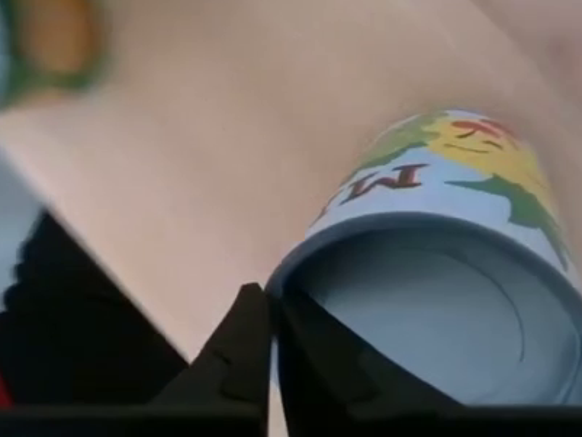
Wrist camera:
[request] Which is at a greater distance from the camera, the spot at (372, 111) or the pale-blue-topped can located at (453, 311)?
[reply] the spot at (372, 111)
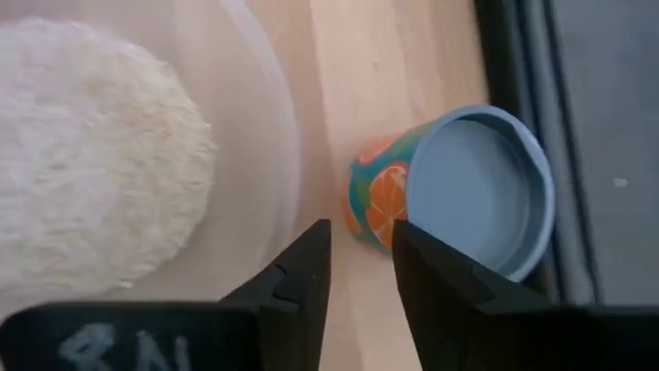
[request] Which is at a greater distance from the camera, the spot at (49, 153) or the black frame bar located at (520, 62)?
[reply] the black frame bar located at (520, 62)
